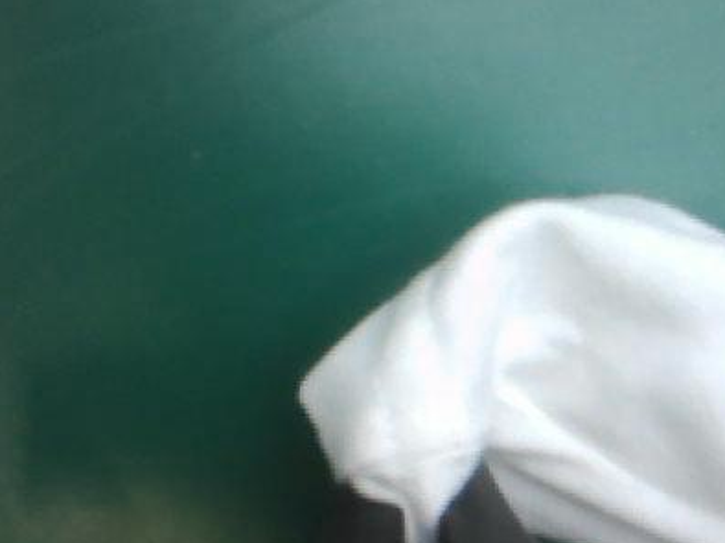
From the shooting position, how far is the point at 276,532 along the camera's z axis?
123mm

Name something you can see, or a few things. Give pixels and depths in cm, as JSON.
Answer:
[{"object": "T-shirt", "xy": [609, 374], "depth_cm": 11.5}]

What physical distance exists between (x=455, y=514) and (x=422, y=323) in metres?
0.026

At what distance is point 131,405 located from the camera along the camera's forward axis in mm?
120

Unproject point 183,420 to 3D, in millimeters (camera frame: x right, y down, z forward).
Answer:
(-23, 19, 120)

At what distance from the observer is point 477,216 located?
116mm

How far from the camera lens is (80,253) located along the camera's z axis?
0.119m

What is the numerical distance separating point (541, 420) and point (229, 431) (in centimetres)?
4.1

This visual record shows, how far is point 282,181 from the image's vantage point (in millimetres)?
117

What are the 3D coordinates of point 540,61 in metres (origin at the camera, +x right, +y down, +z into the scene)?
(0.022, -0.026, 0.112)

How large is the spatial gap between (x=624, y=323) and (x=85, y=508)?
0.243 feet

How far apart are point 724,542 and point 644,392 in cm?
2.3

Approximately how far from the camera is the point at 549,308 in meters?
0.115

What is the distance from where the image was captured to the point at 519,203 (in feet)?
0.378

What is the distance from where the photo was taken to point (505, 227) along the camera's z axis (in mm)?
112
